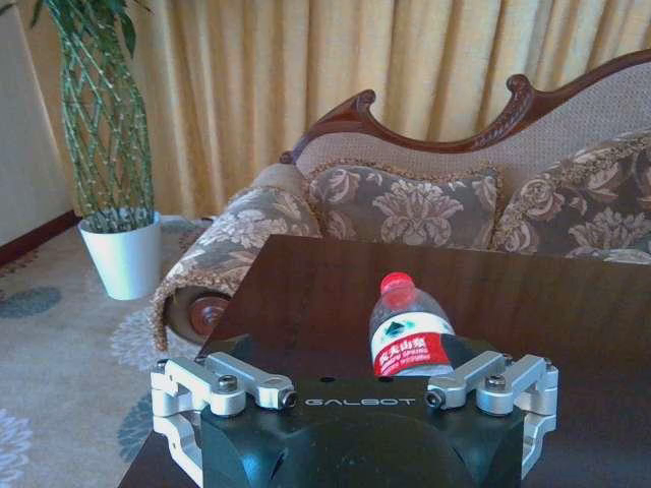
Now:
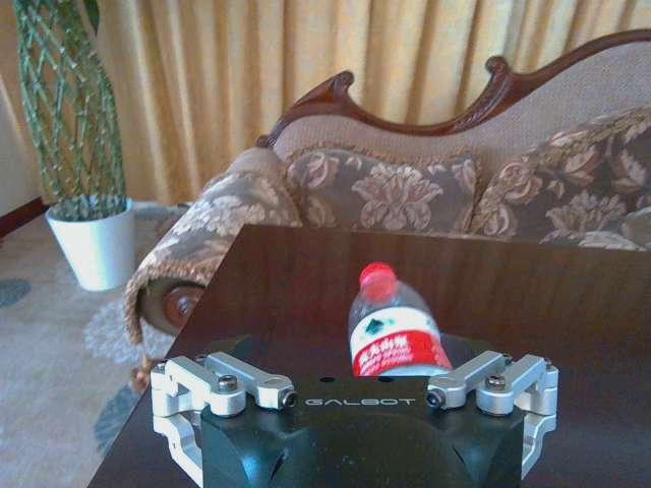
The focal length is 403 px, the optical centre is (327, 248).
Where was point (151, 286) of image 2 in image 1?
[177, 294]
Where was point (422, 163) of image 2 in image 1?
[443, 179]
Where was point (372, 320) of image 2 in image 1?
[392, 323]
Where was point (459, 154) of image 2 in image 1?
[479, 170]
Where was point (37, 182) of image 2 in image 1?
[71, 195]
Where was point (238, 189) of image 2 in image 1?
[262, 203]
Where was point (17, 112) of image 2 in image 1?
[56, 128]
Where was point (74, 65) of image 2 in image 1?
[111, 86]
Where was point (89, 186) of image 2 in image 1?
[119, 199]
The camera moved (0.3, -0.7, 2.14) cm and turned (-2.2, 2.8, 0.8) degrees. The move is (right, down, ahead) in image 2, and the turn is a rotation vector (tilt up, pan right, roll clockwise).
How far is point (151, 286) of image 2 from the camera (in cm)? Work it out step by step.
In image 1: (177, 294)
Lens distortion: small
With the camera's turn undone = (177, 294) rotated by (2.2, -2.8, -0.8) degrees = (155, 281)
Disparity in y = 281 - 286 = -5 px, too small to triangulate
Depth by eye: about 86.2 cm
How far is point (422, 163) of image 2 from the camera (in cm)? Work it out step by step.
In image 1: (443, 179)
Lens distortion: small
With the camera's turn undone = (443, 179) rotated by (2.2, -2.8, -0.8) degrees = (422, 162)
Disparity in y = 162 - 163 = -1 px, too small to triangulate
Depth by eye: about 145.9 cm
